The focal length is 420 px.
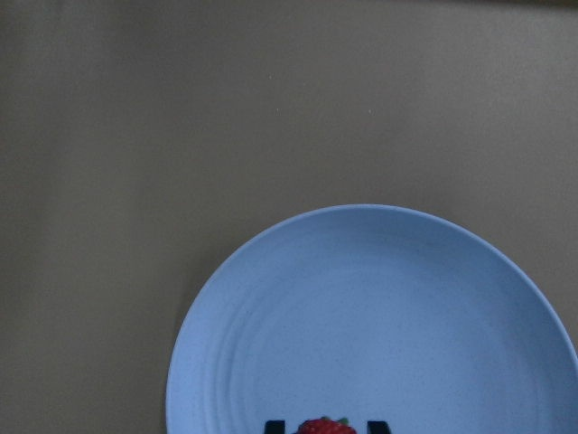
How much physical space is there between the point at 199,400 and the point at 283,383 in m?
0.052

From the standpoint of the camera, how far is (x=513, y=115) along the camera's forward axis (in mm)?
259

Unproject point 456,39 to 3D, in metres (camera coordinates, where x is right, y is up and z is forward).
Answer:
(0.107, 0.114, 0.269)

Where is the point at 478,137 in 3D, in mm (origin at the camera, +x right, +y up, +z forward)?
(117, 49, 260)

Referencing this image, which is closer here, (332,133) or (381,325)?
(381,325)

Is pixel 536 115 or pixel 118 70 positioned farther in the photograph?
pixel 118 70

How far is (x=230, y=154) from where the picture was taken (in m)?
0.282

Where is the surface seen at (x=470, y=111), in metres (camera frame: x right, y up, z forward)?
(0.113, 0.065, 0.263)

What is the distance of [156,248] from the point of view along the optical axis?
0.925ft

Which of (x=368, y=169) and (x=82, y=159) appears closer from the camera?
(x=368, y=169)

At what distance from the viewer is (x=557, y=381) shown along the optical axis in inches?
8.98

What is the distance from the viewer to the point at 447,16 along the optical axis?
27.2 cm

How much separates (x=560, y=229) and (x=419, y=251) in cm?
8.6

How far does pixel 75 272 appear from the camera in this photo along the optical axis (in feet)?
0.945

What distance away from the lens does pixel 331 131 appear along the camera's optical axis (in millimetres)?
274

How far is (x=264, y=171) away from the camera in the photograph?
27.7 cm

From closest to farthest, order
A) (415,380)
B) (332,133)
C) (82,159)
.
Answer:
1. (415,380)
2. (332,133)
3. (82,159)

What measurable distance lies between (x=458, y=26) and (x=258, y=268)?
0.661 ft

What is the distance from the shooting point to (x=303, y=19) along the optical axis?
0.286 meters

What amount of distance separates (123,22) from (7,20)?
0.098 m

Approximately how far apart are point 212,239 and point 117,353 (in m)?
0.099

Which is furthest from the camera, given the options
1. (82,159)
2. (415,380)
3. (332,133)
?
(82,159)

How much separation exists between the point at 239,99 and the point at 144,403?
0.211 meters
